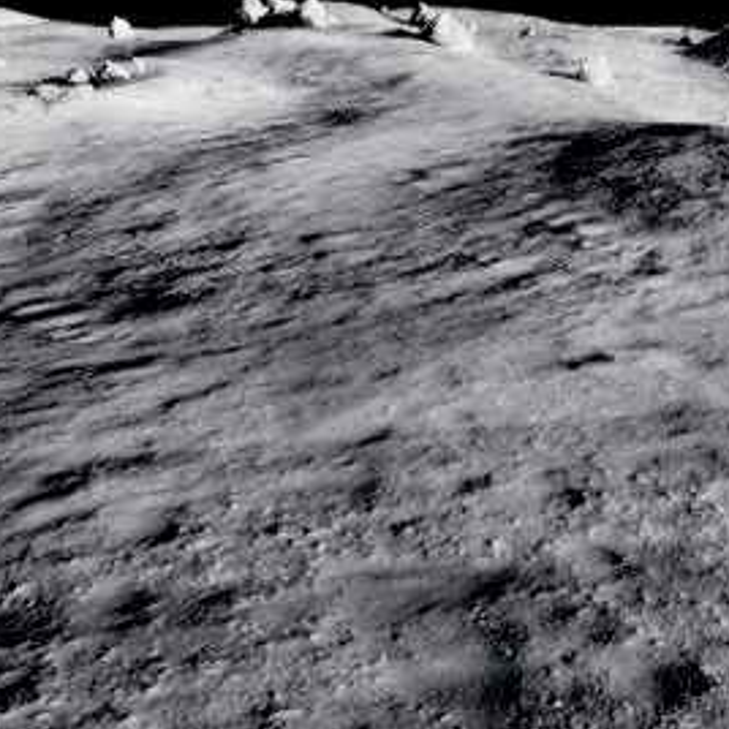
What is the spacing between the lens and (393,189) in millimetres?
28839

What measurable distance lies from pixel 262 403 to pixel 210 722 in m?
7.49

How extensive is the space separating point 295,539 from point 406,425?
3559mm

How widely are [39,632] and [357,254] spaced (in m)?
16.4

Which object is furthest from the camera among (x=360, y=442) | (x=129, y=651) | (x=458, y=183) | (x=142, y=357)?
(x=458, y=183)

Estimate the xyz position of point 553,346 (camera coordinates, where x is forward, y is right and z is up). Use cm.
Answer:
(1436, 310, 22)

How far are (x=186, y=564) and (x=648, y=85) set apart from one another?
8410cm

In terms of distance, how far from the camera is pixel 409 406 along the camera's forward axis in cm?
1184

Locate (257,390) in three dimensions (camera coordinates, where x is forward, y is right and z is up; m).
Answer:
(12.84, -1.55, -0.44)

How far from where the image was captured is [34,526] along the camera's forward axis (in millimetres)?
8252

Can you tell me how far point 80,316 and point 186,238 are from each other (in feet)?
23.8

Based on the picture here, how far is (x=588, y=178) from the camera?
27326 millimetres

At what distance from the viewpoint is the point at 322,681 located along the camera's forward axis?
5.40m

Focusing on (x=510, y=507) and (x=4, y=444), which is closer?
(x=510, y=507)

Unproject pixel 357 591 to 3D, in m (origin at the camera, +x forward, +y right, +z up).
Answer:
(6.92, -0.05, -1.87)

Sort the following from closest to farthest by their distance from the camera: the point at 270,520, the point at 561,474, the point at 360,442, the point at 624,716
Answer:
the point at 624,716 < the point at 270,520 < the point at 561,474 < the point at 360,442

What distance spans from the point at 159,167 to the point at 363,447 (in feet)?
85.0

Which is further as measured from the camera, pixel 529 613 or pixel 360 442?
pixel 360 442

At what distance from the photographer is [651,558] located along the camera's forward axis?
7518 mm

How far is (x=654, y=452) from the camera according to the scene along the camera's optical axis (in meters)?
10.2

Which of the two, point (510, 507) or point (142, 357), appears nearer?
point (510, 507)

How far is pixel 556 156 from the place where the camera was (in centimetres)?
3128

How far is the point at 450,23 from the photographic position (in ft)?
251
